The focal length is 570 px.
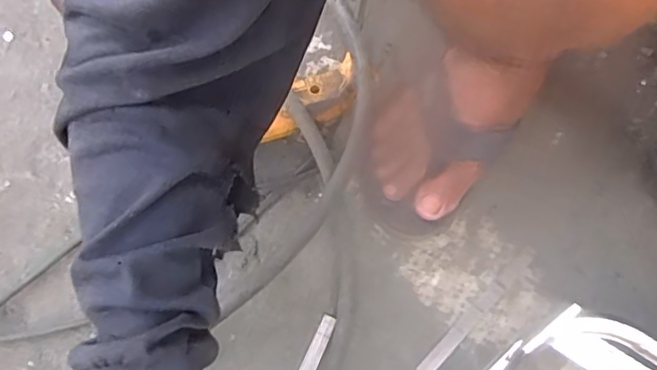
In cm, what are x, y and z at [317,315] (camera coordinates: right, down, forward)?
(-0.8, 11.1, 46.7)

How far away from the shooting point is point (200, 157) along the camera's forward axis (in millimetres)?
314

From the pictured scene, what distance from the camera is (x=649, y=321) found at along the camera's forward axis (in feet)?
1.466

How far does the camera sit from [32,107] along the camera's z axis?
56.4 centimetres

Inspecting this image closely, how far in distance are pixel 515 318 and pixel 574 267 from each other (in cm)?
7.0

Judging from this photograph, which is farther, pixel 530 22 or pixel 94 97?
pixel 94 97

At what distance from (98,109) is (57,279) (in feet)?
0.832

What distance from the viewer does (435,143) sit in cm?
48.0

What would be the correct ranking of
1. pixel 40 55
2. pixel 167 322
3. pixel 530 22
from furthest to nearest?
pixel 40 55 → pixel 167 322 → pixel 530 22

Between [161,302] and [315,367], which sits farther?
[315,367]

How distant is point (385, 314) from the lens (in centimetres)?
46.4

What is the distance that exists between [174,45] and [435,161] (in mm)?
256

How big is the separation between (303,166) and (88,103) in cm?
24.2

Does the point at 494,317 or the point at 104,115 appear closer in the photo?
the point at 104,115

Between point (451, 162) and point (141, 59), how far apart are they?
27.4cm

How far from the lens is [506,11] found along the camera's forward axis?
17.7 centimetres

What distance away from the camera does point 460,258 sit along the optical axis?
0.481m

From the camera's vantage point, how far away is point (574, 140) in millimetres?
526

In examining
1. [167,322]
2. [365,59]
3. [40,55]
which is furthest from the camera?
[40,55]

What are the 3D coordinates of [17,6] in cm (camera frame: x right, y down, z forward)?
(-30.8, -17.3, 60.5)

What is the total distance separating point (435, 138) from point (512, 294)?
0.147m

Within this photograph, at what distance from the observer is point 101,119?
29.8 centimetres

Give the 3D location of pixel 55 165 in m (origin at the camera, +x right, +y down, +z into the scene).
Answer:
(-0.249, -0.015, 0.535)
